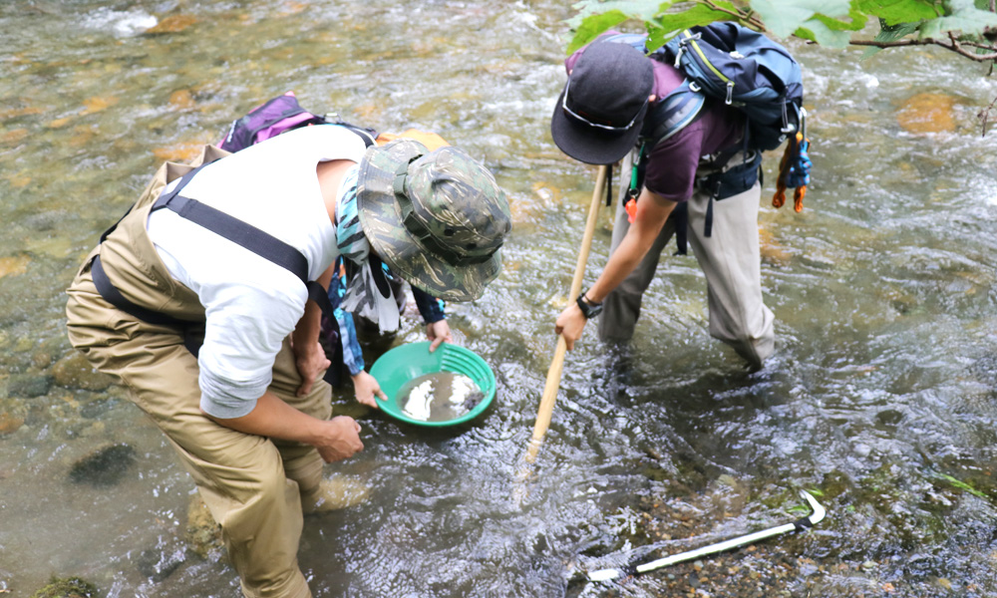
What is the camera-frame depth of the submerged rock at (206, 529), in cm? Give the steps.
Edge pixels: (191, 497), (221, 546)
Physical size parallel to the image plane ≈ 21.5 cm
Apparent size = √((221 - 191)² + (546 - 497)²) = 57 px
Focal length ≈ 680 px
Distance from the camera = focal length · physical size / apparent size = 680 · 21.5 / 57 = 256.5 cm
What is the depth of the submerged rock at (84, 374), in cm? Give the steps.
Edge pixels: (52, 378), (110, 378)
Physical size parallel to the image plane ≈ 26.7 cm
Apparent size = 110 - 52 = 58 px
Distance from the camera = focal length · physical size / apparent size = 680 · 26.7 / 58 = 313.0 cm
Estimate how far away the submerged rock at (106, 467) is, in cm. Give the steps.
Edge pixels: (73, 482), (135, 451)
Physical size parallel to the image plane ≈ 28.1 cm
Apparent size = √((135 - 73)² + (482 - 451)²) = 69 px
Distance from the camera = focal length · physical size / apparent size = 680 · 28.1 / 69 = 276.9 cm
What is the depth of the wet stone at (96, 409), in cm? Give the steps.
Edge pixels: (80, 414), (117, 400)
Physical size parallel to the image plane ≈ 17.6 cm
Apparent size = √((117 - 80)² + (414 - 400)²) = 40 px
Distance from the camera = focal length · physical size / apparent size = 680 · 17.6 / 40 = 299.2 cm
